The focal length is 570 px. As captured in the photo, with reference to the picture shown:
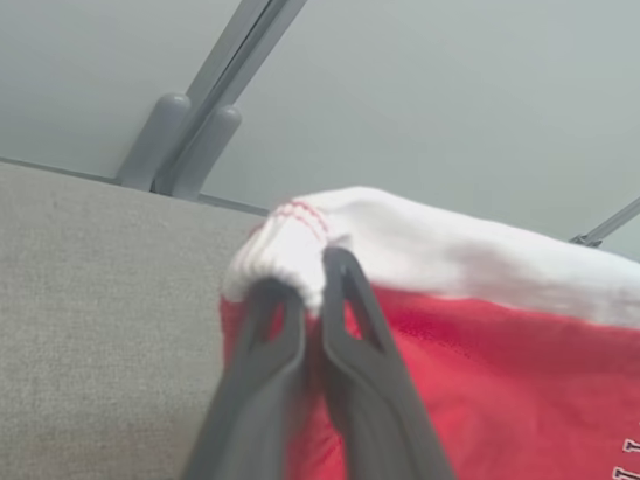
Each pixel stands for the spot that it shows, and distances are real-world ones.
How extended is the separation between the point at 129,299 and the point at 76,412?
0.216 ft

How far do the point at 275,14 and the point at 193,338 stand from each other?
43.2 cm

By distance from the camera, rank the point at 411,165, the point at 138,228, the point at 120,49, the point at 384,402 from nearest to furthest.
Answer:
the point at 384,402 → the point at 138,228 → the point at 120,49 → the point at 411,165

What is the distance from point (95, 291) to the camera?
289mm

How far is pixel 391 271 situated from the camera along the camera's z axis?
13.1 cm

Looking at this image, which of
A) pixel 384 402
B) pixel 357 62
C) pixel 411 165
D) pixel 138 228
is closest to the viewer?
pixel 384 402

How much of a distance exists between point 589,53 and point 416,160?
0.968 ft

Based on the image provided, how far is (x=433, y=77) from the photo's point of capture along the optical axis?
0.772 metres

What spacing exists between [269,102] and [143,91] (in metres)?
0.160

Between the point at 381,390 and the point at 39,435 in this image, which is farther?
the point at 39,435

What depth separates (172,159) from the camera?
2.472 feet

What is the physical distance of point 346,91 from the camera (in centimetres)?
75.1

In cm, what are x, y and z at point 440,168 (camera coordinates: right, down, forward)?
(20.2, -11.8, 96.5)

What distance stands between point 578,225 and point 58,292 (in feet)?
4.059

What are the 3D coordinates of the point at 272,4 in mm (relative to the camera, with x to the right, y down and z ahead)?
(-52, -254, 607)

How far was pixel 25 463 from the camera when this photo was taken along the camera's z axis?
0.223 metres

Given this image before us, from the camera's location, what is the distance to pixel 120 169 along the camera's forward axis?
740 millimetres

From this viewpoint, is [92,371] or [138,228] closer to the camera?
[92,371]

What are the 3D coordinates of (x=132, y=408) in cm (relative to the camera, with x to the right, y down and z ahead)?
(-8.2, 7.4, 26.1)

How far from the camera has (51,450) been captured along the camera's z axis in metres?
0.232

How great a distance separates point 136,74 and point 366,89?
295 mm

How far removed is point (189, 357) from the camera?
0.296m

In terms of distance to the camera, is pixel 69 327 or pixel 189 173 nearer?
pixel 69 327
